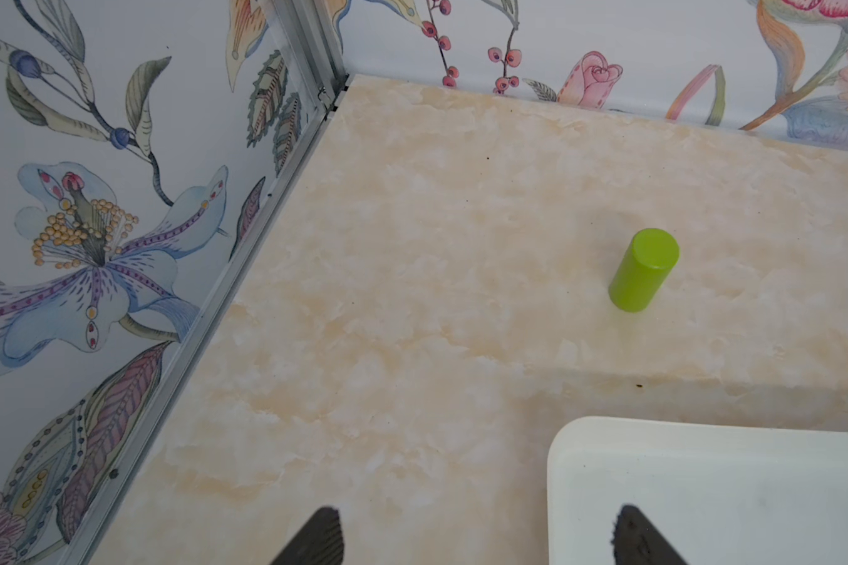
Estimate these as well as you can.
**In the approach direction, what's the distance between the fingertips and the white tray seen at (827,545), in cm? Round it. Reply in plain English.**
The forward distance from the fingertips along the tool axis to the white tray seen at (827,545) is 9 cm.

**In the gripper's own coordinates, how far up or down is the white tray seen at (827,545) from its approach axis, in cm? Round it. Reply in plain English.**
The up/down move of the end effector in its own frame that lines it up with the white tray seen at (827,545) is 14 cm down.

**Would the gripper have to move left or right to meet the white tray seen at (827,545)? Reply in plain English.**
In the photo, the white tray seen at (827,545) is found to the right of the gripper.

